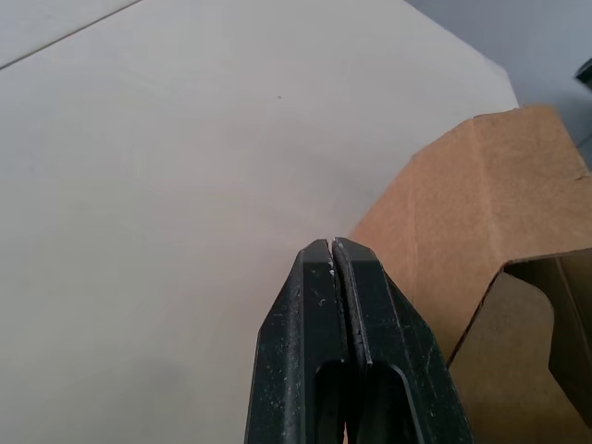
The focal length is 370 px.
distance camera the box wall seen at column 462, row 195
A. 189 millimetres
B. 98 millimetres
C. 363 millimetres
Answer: B.
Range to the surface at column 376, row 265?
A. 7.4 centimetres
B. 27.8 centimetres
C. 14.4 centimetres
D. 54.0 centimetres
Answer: A.
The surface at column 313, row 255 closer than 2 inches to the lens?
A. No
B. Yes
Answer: A.
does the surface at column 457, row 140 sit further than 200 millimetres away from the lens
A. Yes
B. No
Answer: B.
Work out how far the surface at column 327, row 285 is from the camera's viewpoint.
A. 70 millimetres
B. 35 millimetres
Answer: A.
